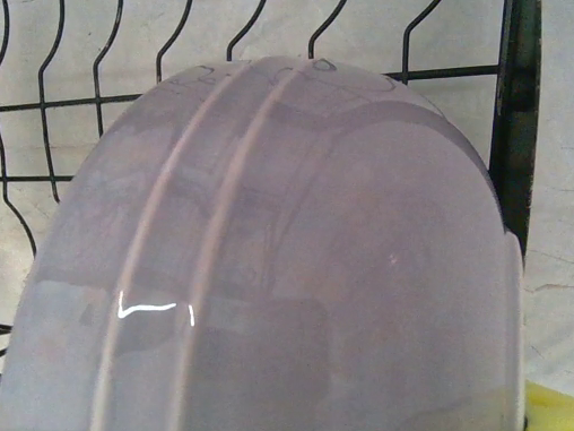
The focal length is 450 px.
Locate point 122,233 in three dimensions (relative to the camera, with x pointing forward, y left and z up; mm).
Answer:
(60, 22, -2)

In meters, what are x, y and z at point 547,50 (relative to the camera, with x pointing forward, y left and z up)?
(0.171, -0.097, 0.061)

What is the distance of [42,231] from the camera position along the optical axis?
26.7 centimetres

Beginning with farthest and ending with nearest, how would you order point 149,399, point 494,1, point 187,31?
point 187,31 → point 494,1 → point 149,399

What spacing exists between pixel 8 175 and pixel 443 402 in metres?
0.289

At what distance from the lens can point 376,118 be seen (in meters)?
0.075

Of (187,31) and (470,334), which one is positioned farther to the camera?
(187,31)

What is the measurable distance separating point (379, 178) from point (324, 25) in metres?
0.147

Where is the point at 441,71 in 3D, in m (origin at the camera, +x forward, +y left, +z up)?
(0.183, -0.062, 0.058)

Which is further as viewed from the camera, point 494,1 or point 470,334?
point 494,1

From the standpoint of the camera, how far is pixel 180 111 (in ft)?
0.235

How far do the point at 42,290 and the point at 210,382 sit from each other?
0.028m

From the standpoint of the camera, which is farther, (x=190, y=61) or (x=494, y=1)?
(x=190, y=61)

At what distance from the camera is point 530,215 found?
0.591 feet

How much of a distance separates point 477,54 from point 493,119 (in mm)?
26

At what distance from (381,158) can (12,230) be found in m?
0.280

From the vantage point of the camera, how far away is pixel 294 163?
0.213 feet

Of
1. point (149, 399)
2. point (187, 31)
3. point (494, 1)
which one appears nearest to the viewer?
point (149, 399)

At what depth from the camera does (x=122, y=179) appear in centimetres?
6.5

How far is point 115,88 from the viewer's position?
235 millimetres

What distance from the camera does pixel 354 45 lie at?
0.193 m

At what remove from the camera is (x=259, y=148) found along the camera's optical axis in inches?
2.55

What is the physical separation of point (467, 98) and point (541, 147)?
3.4cm
